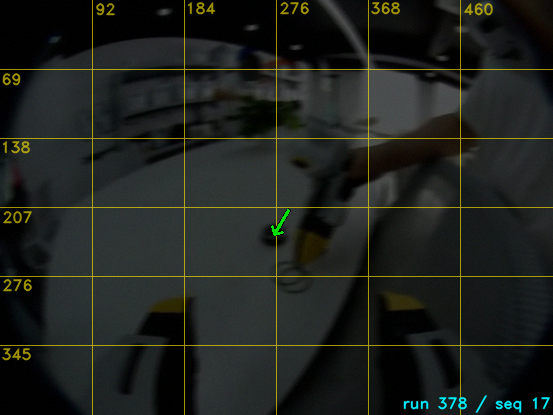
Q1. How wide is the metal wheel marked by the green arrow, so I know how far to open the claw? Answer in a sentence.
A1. The physical width of the metal wheel marked by the green arrow comes out to 4.0 cm.

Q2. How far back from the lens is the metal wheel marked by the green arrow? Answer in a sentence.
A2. The estimated depth of the metal wheel marked by the green arrow from the camera is 30.0 cm.

